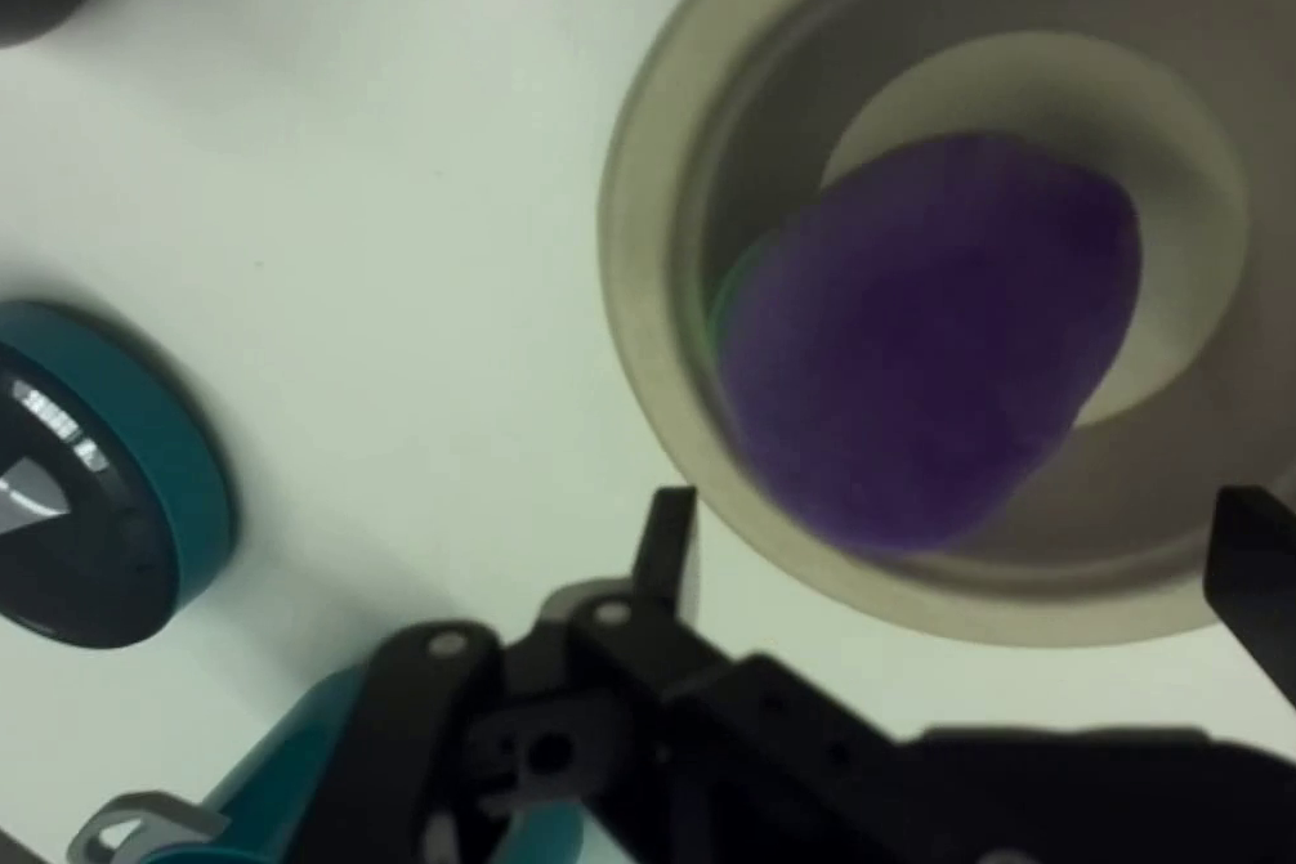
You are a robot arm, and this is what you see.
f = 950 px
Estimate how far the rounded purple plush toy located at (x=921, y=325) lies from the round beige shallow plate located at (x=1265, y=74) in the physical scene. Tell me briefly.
Somewhere around 0.082 m.

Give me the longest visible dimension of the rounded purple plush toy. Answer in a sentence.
I'd put the rounded purple plush toy at 0.080 m.

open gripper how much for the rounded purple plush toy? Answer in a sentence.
I'd say 0.056 m.

